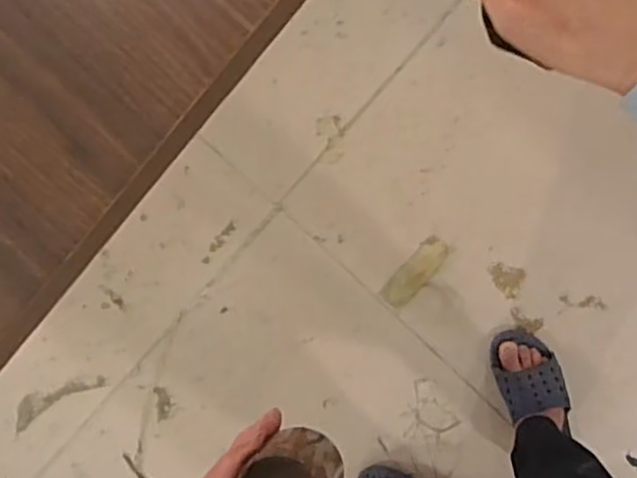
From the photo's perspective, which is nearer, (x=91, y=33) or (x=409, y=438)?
(x=91, y=33)

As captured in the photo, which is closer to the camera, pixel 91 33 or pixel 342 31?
pixel 91 33

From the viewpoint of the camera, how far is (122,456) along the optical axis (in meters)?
1.351

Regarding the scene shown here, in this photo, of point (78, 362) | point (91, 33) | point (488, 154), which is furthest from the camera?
point (78, 362)

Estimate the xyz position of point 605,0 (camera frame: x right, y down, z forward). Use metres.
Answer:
(0.126, -0.104, 0.290)

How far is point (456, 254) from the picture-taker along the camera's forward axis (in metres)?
1.185

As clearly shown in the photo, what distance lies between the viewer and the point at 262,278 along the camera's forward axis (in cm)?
125.8

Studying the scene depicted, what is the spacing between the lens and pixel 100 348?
136.7cm

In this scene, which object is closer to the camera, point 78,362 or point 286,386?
point 286,386

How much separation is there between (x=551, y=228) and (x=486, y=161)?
0.528 feet

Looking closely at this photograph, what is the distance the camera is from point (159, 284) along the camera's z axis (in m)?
1.262

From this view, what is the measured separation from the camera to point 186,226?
1.259m

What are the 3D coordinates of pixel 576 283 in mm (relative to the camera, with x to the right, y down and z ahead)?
(457, 79, 1165)

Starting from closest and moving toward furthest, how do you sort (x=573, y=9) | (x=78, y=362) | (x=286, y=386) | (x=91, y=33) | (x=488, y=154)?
(x=573, y=9)
(x=91, y=33)
(x=488, y=154)
(x=286, y=386)
(x=78, y=362)

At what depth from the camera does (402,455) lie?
124.3 cm

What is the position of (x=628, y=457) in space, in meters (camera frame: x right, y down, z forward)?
(0.562, 0.396, 1.182)

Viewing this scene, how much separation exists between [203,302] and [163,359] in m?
0.137

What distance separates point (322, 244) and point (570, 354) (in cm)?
49.0

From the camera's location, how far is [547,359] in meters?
1.157

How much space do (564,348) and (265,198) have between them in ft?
1.972

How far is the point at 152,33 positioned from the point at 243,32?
49 mm

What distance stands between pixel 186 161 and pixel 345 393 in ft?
1.666

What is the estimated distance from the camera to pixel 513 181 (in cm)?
114.0
